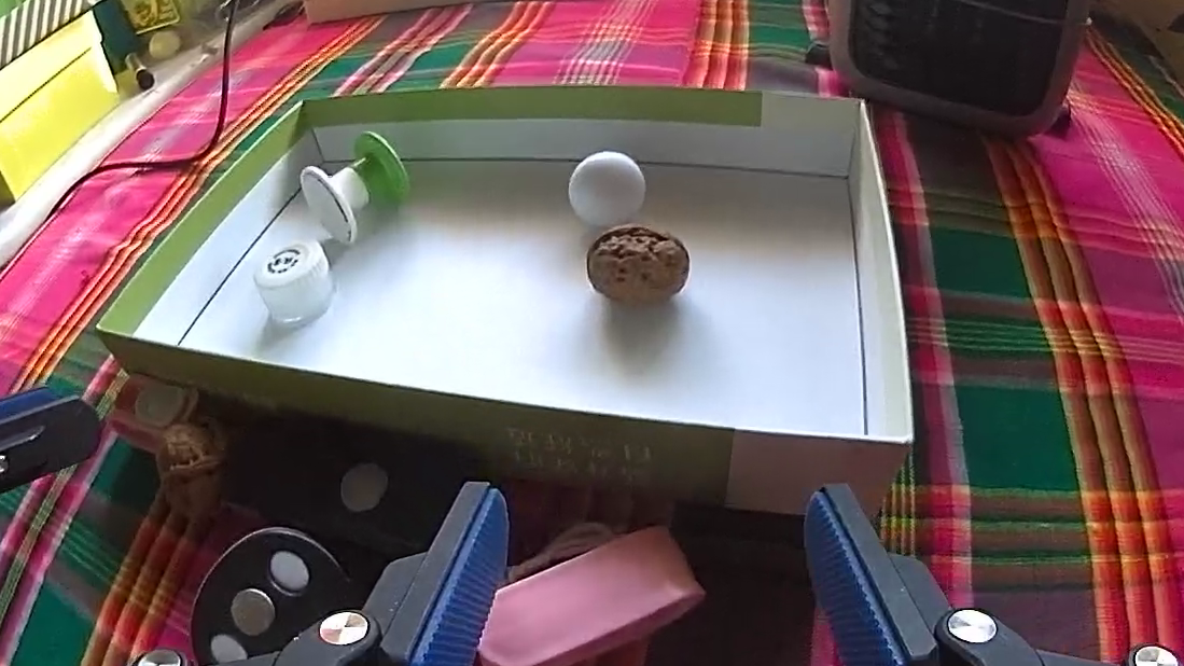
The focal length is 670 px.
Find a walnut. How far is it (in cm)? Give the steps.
Location: (634, 262)
Opposite edges: (587, 265), (688, 265)
Apparent span = 688 - 587 = 101 px
Actual span ≈ 2.9 cm
Distance = focal length × actual span / apparent span = 670 × 2.9 / 101 = 19.2 cm
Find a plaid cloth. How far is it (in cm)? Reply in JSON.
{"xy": [1167, 442], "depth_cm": 15.6}
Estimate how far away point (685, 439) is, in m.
0.13
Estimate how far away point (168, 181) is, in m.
0.29
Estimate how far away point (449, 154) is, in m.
0.26
